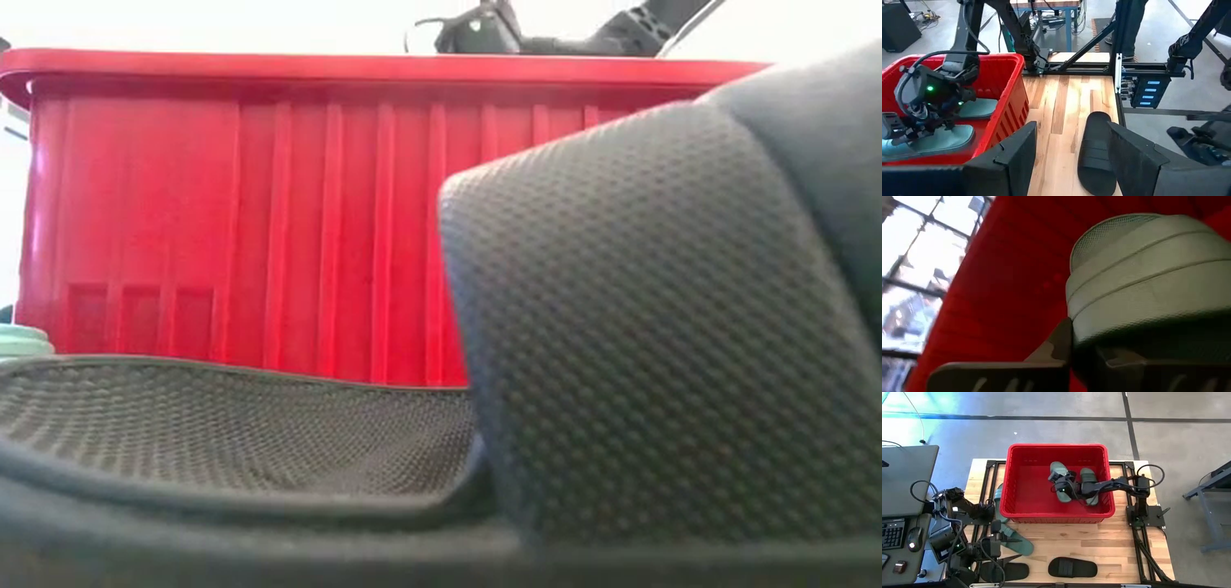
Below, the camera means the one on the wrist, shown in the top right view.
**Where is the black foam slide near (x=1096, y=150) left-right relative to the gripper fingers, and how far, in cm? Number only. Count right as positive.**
9.0

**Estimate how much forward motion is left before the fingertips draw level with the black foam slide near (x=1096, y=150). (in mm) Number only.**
292

